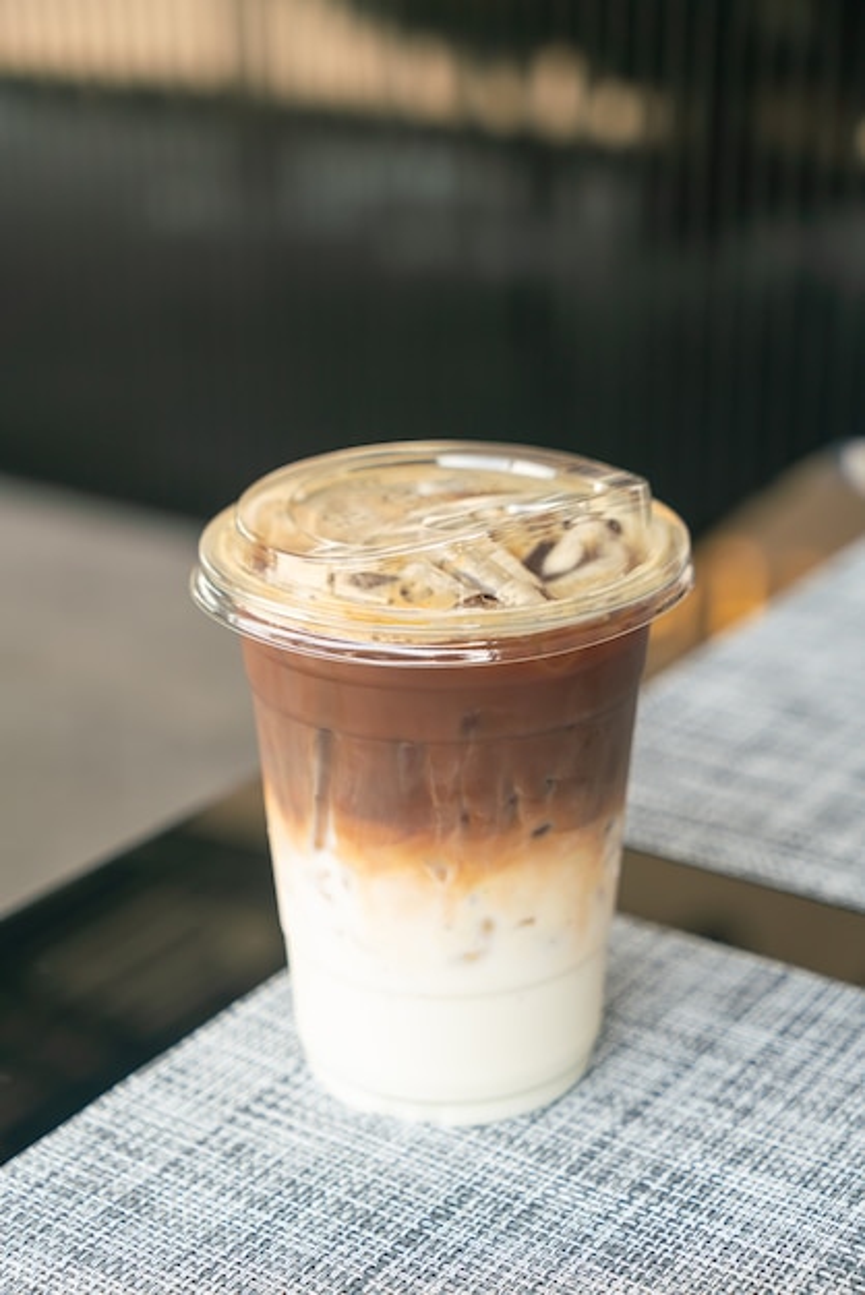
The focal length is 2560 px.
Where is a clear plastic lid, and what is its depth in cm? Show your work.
Location: (441, 553)
Opposite edges: (201, 561), (685, 545)
Size in pixels = √((685 − 201)² + (561 − 545)²) = 484 px
Physical size ≈ 9.8 cm
Depth = focal length × physical size ÷ size in pixels = 2560 × 9.8 ÷ 484 = 51.8 cm
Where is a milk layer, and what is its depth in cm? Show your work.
Location: (450, 973)
Opposite edges: (292, 977), (603, 965)
Size in pixels = √((603 − 292)² + (977 − 965)²) = 311 px
Physical size ≈ 6.5 cm
Depth = focal length × physical size ÷ size in pixels = 2560 × 6.5 ÷ 311 = 53.5 cm
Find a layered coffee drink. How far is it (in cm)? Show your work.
Location: (443, 754)
Opposite edges: (443, 443), (450, 1120)
Size in pixels = √((450 − 443)² + (1120 − 443)²) = 677 px
Physical size ≈ 13.8 cm
Depth = focal length × physical size ÷ size in pixels = 2560 × 13.8 ÷ 677 = 52.2 cm
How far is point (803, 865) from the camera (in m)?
0.65
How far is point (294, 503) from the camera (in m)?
0.54
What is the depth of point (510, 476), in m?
0.56
